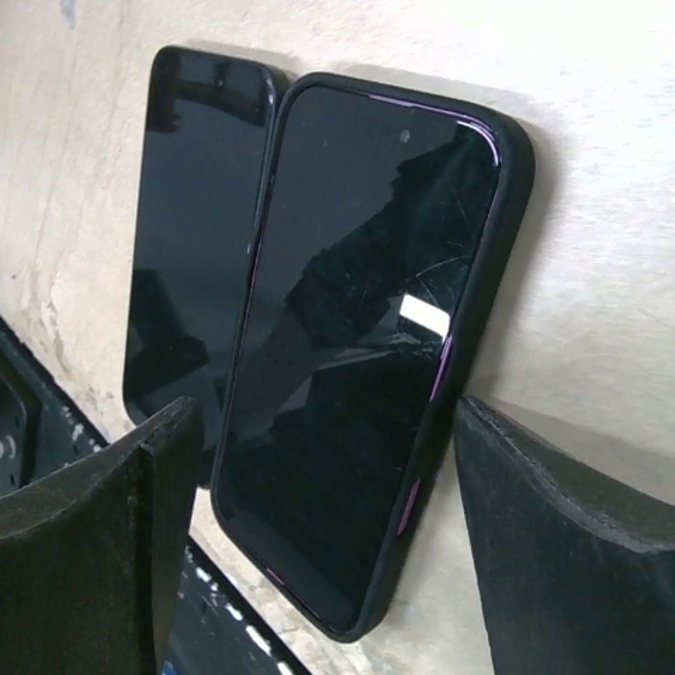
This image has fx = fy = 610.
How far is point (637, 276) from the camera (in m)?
0.12
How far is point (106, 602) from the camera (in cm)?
8.6
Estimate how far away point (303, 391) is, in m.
0.17
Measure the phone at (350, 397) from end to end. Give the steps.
Actual size ≈ 14.8 cm
Edges: (303, 610), (418, 93)
Apparent size = √((418 - 303)² + (610 - 93)²) = 530 px
